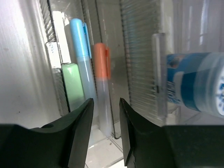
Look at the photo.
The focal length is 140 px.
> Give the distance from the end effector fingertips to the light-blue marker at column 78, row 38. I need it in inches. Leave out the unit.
2.9
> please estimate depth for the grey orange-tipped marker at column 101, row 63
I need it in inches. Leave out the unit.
7.4
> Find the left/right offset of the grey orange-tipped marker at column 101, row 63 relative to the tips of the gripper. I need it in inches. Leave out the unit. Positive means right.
-0.3
